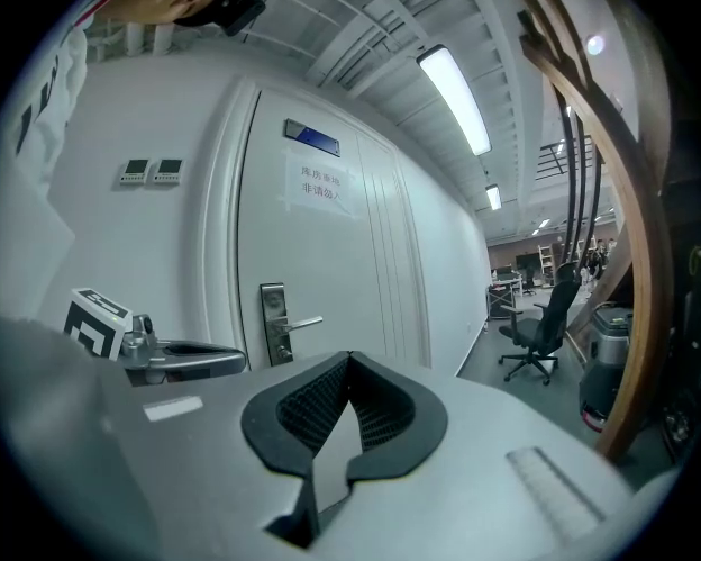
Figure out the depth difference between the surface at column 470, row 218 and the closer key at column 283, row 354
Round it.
210 cm
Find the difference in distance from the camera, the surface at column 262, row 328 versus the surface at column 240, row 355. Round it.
27 cm
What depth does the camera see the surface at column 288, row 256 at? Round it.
50 cm
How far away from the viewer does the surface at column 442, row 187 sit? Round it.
167 cm
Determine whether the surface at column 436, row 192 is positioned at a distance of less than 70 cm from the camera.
No
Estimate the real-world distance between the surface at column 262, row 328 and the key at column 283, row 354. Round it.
10 cm
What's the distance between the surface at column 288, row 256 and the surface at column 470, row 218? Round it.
328 cm
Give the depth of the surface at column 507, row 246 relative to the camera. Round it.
311 cm
